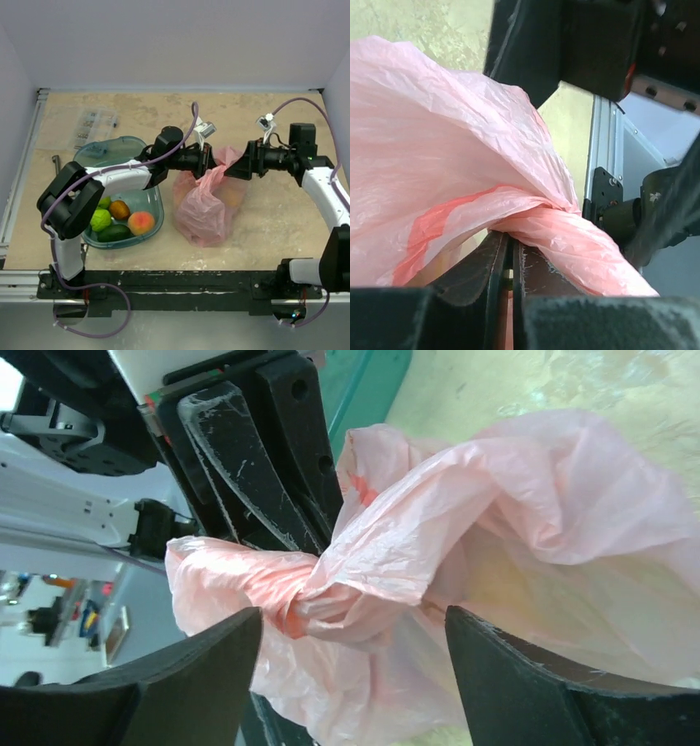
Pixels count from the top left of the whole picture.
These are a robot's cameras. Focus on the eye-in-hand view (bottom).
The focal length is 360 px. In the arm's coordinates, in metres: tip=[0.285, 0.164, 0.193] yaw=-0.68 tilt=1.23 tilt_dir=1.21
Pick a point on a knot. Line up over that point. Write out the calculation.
Knot: at (318, 598)
Where the gripper would land: (352, 616)
Offset right in the picture ~ -0.003 m
Offset up in the picture ~ 0.005 m
Picture right, in the arm's axes = (cos(yaw), sin(yaw)) = (cos(-0.68), sin(-0.68)) = (0.778, -0.629)
Picture up, in the arm's axes = (-sin(yaw), cos(yaw)) = (0.629, 0.778)
Move = offset right * picture right + offset up * picture up = -0.003 * (0.778, -0.629) + 0.005 * (0.629, 0.778) = (0.001, 0.006) m
Goal = tip + move = (0.285, 0.164) + (0.001, 0.006) = (0.286, 0.170) m
Length of the move = sqrt(0.001**2 + 0.006**2) = 0.006 m
Lined up before moving (within 0.02 m)? 0.006 < 0.02, so yes
